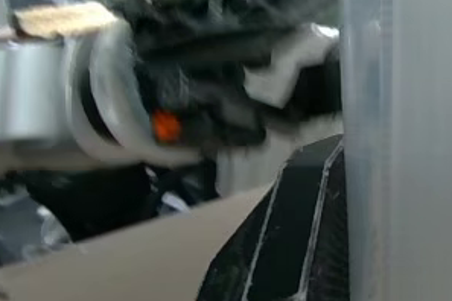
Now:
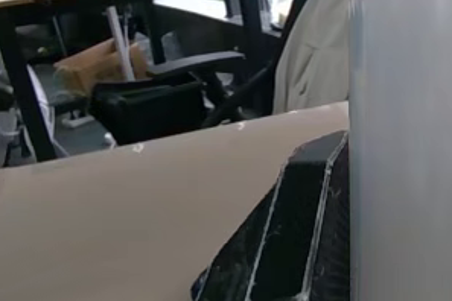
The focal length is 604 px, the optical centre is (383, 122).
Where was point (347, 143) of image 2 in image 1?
on the gripper
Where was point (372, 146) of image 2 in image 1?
moved
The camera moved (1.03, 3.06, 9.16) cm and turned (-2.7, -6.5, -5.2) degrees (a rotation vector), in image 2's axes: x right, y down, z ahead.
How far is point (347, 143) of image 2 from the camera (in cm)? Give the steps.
Match in image 1: it moves with the camera, so can't triangulate
Estimated depth ≈ 8.9 cm
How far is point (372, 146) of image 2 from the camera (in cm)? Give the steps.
Match in image 1: it moved, so can't triangulate
Estimated depth ≈ 8.2 cm
